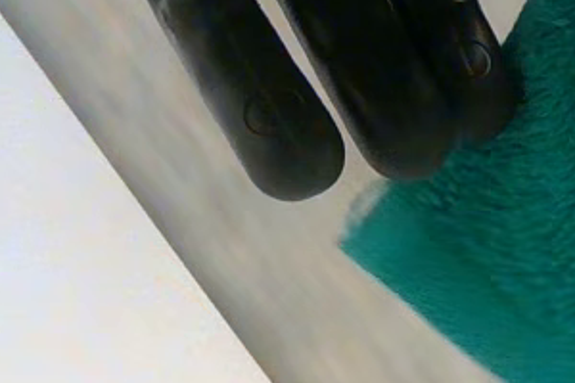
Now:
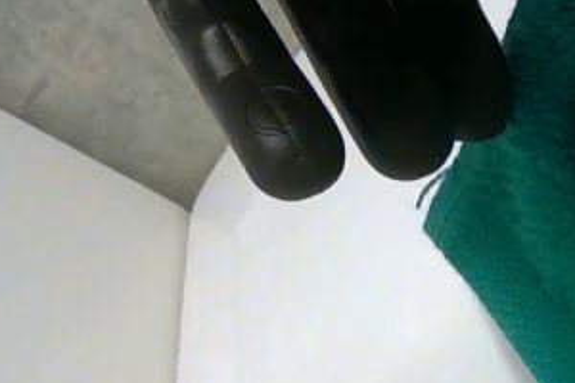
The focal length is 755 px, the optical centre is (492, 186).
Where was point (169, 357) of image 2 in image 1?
out of view
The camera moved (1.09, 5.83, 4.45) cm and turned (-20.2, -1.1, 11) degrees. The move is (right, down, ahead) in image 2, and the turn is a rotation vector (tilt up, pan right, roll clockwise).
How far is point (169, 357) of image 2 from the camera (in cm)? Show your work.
Match in image 1: out of view, so can't triangulate
Depth ≈ 44.3 cm
